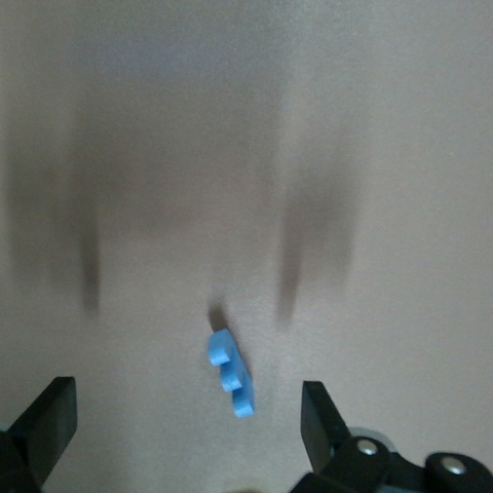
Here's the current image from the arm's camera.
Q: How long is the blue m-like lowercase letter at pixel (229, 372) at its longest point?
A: Measured end to end, the blue m-like lowercase letter at pixel (229, 372) is approximately 4.0 centimeters.
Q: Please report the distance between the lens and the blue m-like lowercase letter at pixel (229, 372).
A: The range from the camera to the blue m-like lowercase letter at pixel (229, 372) is 17.5 centimeters.
